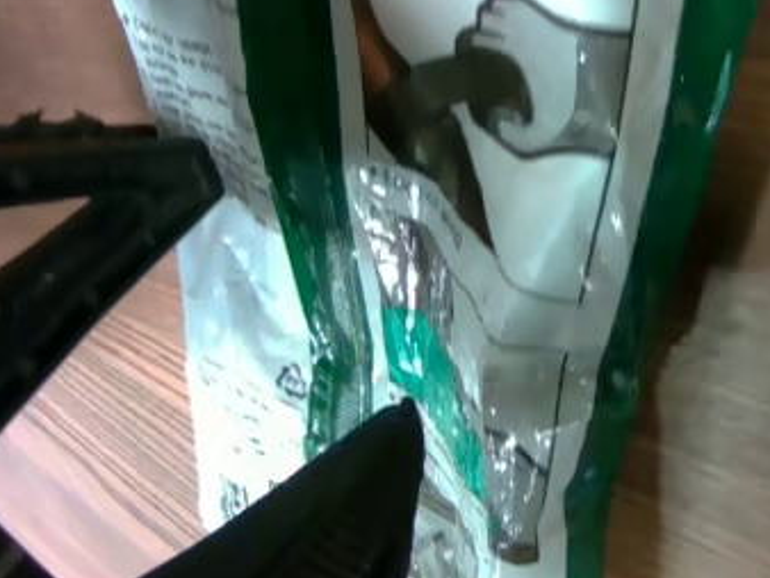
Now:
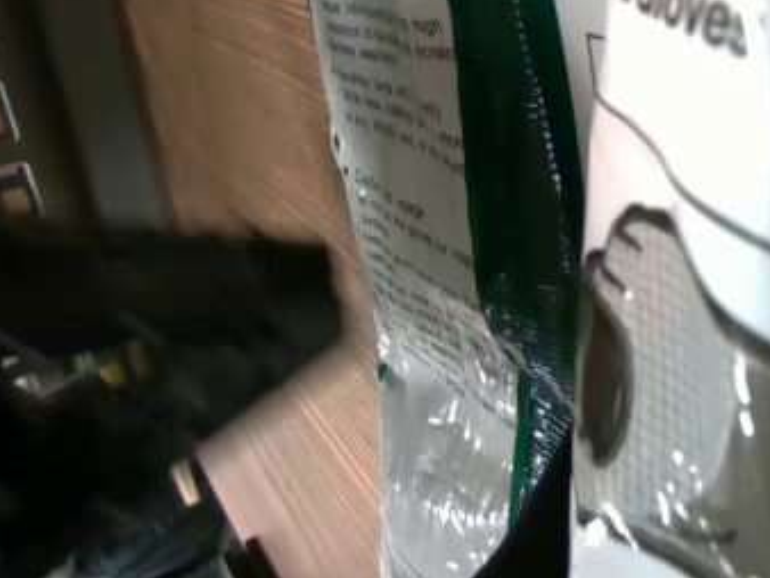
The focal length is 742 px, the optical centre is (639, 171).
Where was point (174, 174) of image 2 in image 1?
out of view
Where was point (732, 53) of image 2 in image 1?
out of view
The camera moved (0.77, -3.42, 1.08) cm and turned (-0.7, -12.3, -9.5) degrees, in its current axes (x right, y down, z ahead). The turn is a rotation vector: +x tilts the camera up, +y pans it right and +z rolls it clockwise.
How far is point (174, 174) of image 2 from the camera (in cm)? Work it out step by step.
Match in image 1: out of view, so can't triangulate
Depth by eye ≈ 31.8 cm
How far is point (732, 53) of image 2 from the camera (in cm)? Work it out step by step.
Match in image 1: out of view, so can't triangulate
Depth by eye ≈ 4.4 cm
